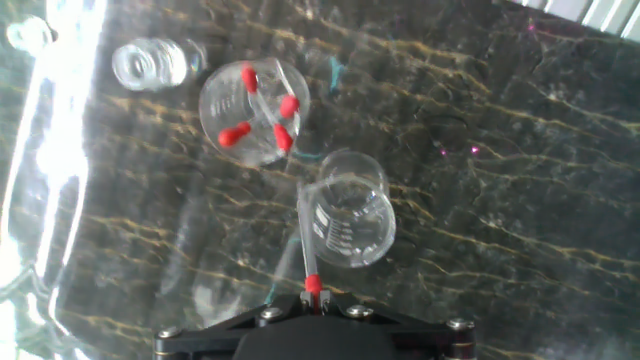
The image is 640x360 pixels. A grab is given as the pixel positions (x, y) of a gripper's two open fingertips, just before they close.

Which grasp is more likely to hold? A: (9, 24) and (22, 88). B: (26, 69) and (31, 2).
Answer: B

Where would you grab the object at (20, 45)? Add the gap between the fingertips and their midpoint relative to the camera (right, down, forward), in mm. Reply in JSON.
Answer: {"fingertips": [[25, 14], [33, 60]], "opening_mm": 47, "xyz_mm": [-311, -146, 480]}

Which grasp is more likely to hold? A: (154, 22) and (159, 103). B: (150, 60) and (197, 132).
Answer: A

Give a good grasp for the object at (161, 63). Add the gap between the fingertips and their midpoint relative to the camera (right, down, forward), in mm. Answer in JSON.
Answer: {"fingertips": [[143, 30], [159, 98]], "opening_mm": 64, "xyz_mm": [-166, -108, 439]}

